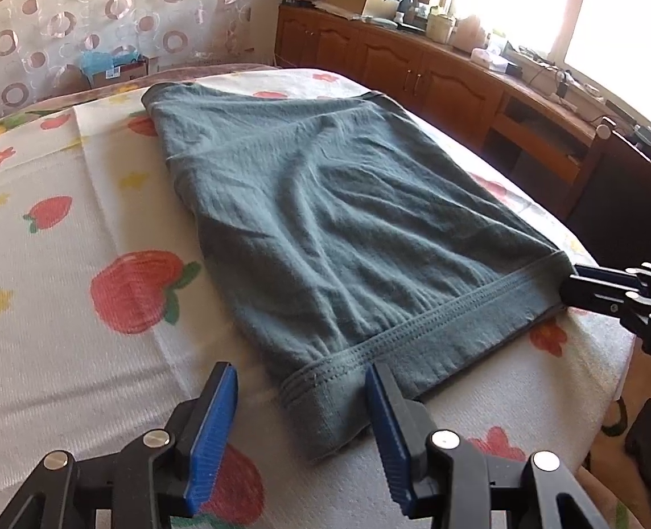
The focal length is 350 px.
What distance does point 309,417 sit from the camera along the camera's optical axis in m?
0.108

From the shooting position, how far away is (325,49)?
5.126 feet

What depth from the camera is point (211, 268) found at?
0.502ft

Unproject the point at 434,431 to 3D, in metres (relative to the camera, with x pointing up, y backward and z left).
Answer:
(-0.040, -0.076, -0.027)

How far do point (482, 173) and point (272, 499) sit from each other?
0.292m

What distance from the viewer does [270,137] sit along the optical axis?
222mm

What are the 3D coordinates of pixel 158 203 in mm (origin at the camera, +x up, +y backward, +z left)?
(36, -183, 94)

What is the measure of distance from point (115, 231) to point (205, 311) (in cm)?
7.5

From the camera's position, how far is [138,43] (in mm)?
1363

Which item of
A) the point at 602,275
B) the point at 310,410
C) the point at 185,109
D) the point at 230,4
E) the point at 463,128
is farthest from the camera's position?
the point at 230,4

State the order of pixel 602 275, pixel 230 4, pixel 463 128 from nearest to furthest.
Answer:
pixel 602 275, pixel 463 128, pixel 230 4

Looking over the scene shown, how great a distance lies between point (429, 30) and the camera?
1.368 m

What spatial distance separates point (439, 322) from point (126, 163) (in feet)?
0.712

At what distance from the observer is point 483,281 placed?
0.560 ft

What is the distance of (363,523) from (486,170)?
0.980 feet

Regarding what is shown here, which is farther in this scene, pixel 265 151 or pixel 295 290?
pixel 265 151

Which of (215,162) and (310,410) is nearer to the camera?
(310,410)

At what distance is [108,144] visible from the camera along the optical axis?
0.727 feet

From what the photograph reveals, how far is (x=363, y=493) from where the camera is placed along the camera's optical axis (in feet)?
0.329

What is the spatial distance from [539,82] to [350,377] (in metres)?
1.590

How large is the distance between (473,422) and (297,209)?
0.128m

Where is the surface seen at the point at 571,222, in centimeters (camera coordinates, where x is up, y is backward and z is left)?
(13.1, -82.0, -70.5)

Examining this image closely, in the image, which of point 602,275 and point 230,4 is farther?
point 230,4
